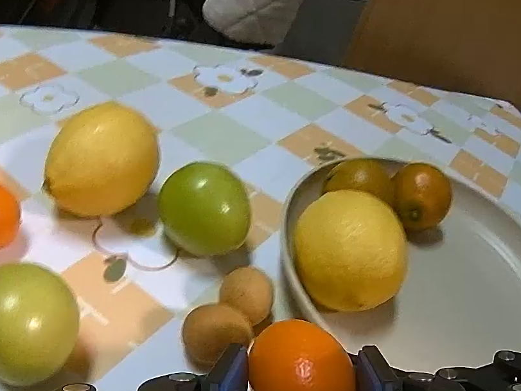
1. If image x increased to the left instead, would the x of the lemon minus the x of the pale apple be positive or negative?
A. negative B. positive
A.
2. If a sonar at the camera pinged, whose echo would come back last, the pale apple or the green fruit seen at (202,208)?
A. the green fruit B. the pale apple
A.
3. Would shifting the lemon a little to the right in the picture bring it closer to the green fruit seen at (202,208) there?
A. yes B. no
B.
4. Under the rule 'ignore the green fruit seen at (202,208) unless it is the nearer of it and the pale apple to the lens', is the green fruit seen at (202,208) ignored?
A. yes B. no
A.
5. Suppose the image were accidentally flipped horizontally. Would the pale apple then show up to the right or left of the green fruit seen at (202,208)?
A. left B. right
B.
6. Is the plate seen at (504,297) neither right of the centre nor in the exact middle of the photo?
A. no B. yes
A.
